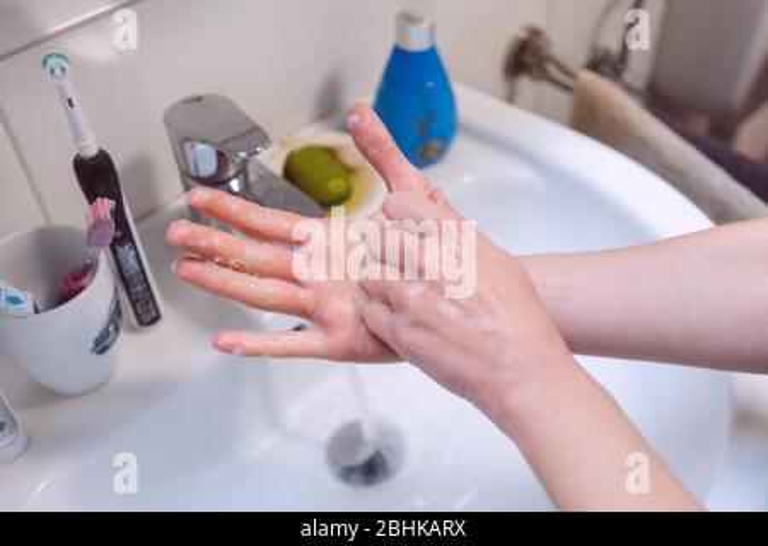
<question>Set the gripper width for the electric toothbrush @ x=108, y=188: how wide is it, in centimetres? Round it. Leave out the unit.</question>
<answer>3</answer>
<question>Before I go further, how long is the electric toothbrush @ x=108, y=188, in centimetres? Round it. Leave out the unit.</question>
<answer>23</answer>
<question>how wide would u say the blue plastic bottle is
[centimetres] Round it. Leave out the unit.</question>
<answer>8</answer>
<question>Any idea how wide the green soap is, in centimetres? Round it. Leave out the unit.</question>
<answer>5</answer>
<question>Can you tell how far the green soap is from the camera, in centimetres? Round it. Leave out the unit.</question>
<answer>111</answer>
<question>What would a ruler say the blue plastic bottle is, lengthwise, in centimetres? Round it. Leave out the unit.</question>
<answer>16</answer>
<question>Would the pink toothbrush @ x=93, y=246 go between two walls 3.1 centimeters apart?</question>
<answer>yes</answer>
